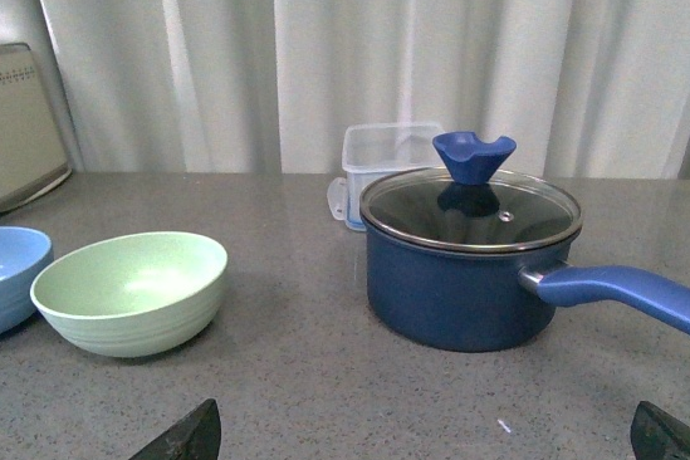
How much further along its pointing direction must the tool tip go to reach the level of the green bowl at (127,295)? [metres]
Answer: 0.280 metres.
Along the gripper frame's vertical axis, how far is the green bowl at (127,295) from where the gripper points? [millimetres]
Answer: Down by 131 millimetres.
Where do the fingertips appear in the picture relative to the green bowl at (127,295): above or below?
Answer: Below.
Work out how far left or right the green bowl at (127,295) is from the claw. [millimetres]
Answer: Left by 212 millimetres.
